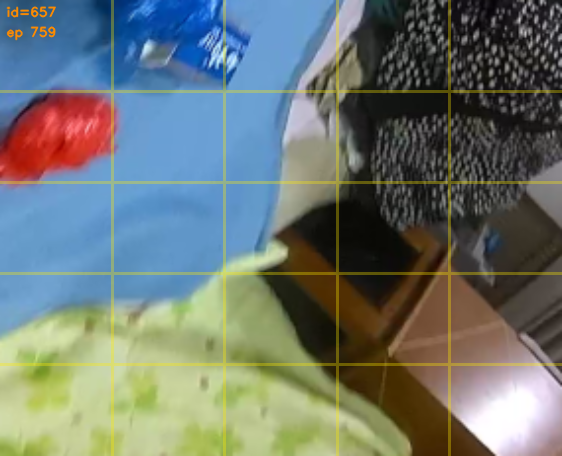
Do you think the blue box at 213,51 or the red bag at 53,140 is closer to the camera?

The red bag.

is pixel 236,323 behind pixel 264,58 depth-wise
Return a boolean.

True

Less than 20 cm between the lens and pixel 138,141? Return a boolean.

False

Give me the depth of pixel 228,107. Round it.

51 cm.

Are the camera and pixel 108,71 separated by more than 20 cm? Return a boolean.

True

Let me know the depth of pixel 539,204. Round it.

380 cm.

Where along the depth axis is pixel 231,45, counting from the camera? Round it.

35 cm.

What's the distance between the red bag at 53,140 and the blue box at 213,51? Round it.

15 cm.

